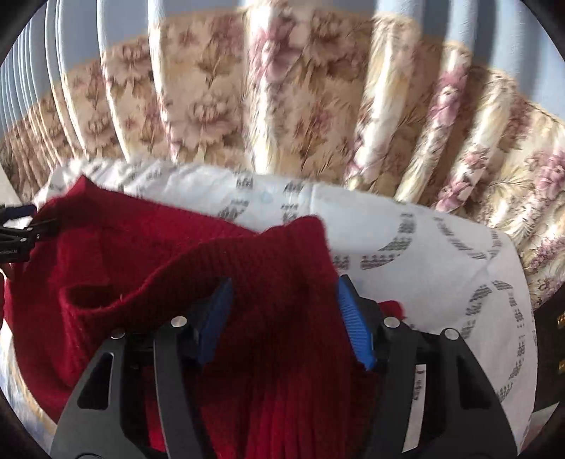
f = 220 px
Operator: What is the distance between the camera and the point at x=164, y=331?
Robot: 6.8 centimeters.
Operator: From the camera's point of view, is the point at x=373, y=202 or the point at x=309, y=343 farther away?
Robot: The point at x=373, y=202.
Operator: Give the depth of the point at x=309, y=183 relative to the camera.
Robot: 26.6 centimeters.
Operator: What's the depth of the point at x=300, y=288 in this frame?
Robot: 14.3 centimeters.
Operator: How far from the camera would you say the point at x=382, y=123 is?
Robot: 30.2 centimeters.
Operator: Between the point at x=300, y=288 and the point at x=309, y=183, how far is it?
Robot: 15.7 centimeters.
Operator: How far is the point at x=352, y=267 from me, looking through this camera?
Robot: 19.4 centimeters.
